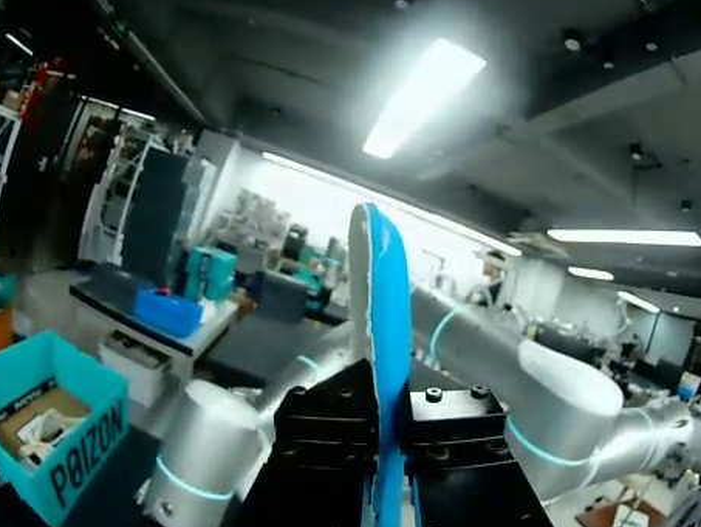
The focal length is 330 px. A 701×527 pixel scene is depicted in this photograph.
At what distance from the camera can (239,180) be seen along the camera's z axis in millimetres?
6431

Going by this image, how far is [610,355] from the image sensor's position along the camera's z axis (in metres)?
3.090

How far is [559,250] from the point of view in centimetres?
547.7

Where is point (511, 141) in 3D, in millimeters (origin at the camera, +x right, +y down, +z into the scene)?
(1815, -1392, 3225)

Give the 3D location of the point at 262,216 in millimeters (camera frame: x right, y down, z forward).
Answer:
(-1812, -938, 6464)

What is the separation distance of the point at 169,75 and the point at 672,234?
6.469 m

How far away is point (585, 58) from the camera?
5.384 ft

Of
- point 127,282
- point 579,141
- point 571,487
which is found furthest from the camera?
point 579,141

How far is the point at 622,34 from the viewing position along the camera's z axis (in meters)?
1.200

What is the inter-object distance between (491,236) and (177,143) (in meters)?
6.100

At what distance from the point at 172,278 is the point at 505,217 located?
5.967m

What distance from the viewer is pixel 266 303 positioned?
224.5cm

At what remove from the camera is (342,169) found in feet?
19.915

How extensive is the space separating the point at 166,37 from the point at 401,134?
307.4 cm

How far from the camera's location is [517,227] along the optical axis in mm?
5951

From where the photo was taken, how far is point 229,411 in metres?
0.301

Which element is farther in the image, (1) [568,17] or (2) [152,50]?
(2) [152,50]

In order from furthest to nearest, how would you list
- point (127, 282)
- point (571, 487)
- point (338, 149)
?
point (338, 149) → point (127, 282) → point (571, 487)

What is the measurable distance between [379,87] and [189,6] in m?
2.563

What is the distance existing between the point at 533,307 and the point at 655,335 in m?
3.578

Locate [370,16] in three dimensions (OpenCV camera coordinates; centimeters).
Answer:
(10.1, -214.2, 225.3)

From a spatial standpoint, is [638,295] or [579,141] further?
[638,295]

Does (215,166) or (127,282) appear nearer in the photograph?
(127,282)
